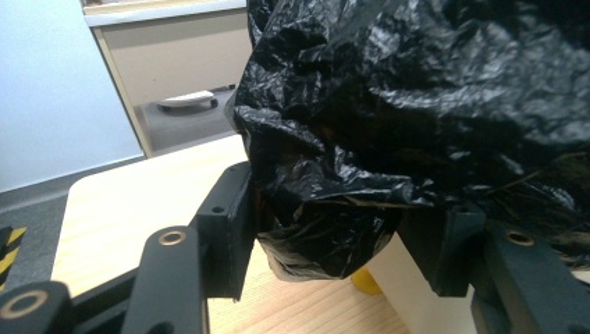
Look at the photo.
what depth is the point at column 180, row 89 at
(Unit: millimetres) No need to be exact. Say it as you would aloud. one thousand four hundred fifty-four millimetres
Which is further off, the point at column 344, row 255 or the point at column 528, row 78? the point at column 344, row 255
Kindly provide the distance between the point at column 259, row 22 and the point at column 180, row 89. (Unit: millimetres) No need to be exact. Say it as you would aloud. one thousand four hundred seventy-six millimetres
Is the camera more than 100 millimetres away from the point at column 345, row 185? no
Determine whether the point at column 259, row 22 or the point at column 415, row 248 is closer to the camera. the point at column 415, row 248
